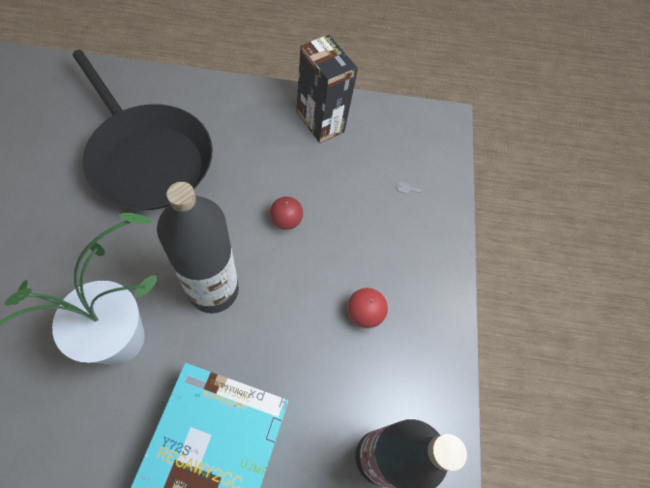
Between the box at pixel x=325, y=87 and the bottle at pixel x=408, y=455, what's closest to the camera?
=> The bottle.
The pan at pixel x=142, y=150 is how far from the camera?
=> 35.0 inches.
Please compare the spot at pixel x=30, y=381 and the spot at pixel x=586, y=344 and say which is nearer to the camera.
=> The spot at pixel x=30, y=381.
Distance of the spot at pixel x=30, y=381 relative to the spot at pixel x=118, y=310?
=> 8.2 inches.
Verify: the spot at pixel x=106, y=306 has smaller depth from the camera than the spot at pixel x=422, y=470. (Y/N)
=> N.
